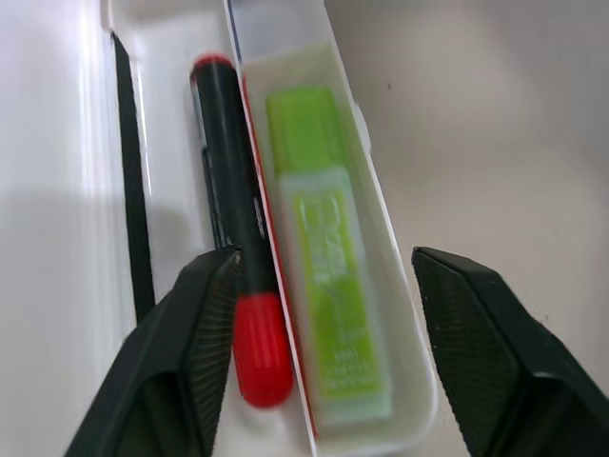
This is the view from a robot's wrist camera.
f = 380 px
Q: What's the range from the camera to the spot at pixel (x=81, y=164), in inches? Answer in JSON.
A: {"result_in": 5.3}
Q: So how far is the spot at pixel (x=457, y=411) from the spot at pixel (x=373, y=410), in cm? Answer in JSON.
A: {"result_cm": 3.1}
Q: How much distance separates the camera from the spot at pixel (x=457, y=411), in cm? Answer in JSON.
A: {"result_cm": 7.8}
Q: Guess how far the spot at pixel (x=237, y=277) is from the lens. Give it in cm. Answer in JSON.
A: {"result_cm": 10.8}
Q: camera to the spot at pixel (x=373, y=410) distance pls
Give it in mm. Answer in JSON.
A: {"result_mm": 103}
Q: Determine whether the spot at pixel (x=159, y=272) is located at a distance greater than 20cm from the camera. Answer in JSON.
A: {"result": false}
